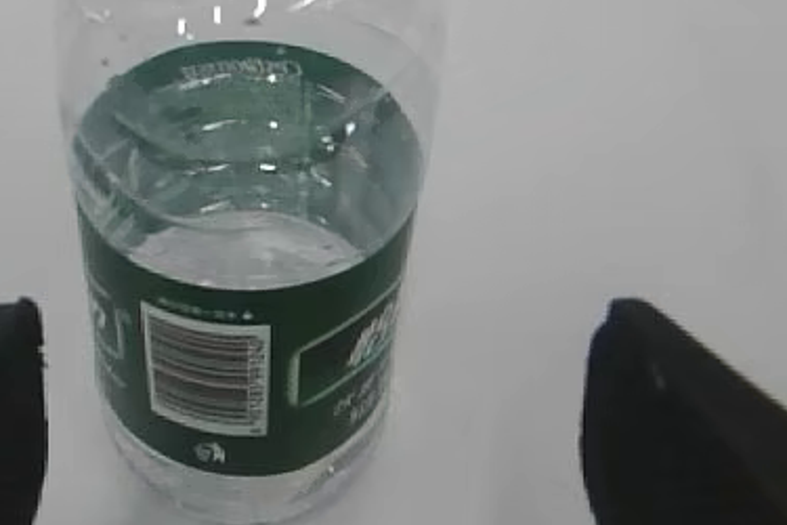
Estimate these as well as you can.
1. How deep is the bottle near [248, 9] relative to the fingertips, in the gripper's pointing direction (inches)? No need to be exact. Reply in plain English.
Moving straight along its axis, the tool tip reaches the level of the bottle near [248, 9] after 9 in.
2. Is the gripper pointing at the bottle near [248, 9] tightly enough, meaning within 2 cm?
Nope
